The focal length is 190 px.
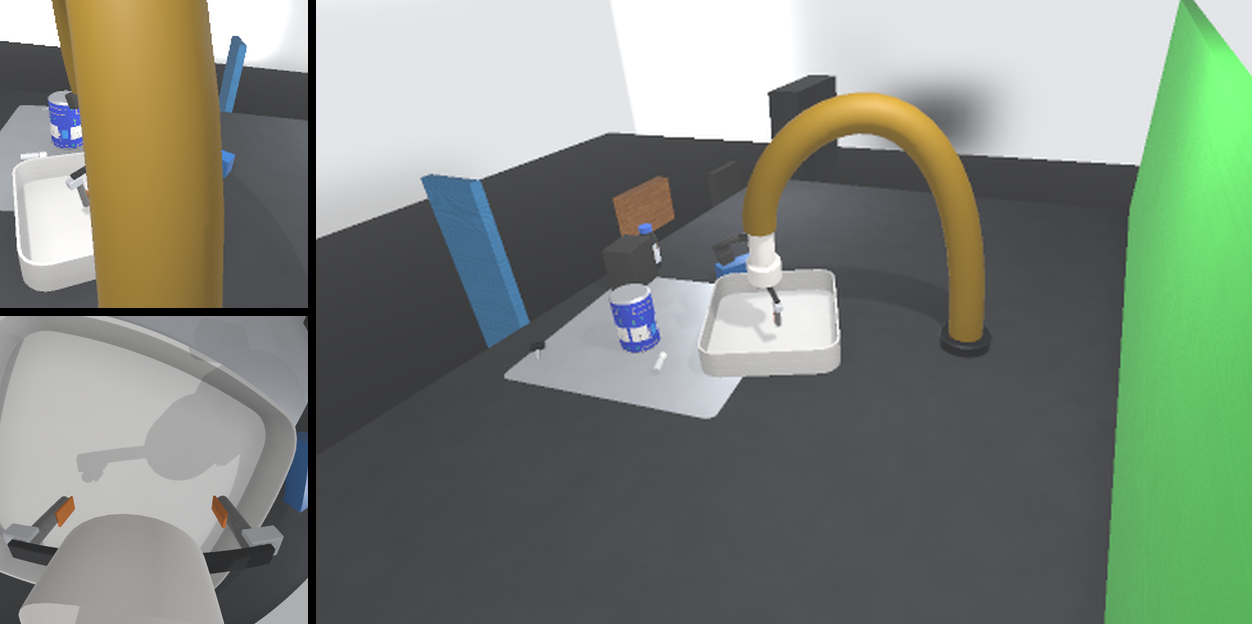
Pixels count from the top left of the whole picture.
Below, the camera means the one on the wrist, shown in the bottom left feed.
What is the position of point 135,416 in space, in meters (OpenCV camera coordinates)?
(-0.016, -0.047, 0.156)

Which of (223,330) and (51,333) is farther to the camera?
(223,330)

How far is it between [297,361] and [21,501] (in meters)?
0.385

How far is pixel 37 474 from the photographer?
6.02 inches

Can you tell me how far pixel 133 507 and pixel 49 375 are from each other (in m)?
0.148

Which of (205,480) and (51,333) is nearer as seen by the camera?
(51,333)

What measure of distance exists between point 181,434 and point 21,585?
316mm

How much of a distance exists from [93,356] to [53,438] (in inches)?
3.11

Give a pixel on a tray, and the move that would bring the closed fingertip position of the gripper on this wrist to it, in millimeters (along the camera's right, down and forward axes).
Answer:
(110,435), offset (-29, -55, 24)

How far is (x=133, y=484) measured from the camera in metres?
0.178

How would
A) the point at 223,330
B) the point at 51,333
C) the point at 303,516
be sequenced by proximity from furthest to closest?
the point at 303,516
the point at 223,330
the point at 51,333

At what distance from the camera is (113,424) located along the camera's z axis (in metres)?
0.155

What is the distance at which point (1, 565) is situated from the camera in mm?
134

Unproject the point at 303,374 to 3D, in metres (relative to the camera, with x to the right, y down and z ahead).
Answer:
(0.215, -0.136, 0.181)

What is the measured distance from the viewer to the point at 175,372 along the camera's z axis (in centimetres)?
15.0

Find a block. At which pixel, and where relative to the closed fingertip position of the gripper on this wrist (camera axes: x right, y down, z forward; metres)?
[303,472], offset (0.207, -0.022, 0.058)

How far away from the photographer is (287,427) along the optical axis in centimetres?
15.2

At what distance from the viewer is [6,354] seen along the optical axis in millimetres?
104

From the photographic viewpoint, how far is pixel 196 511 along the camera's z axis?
0.205m
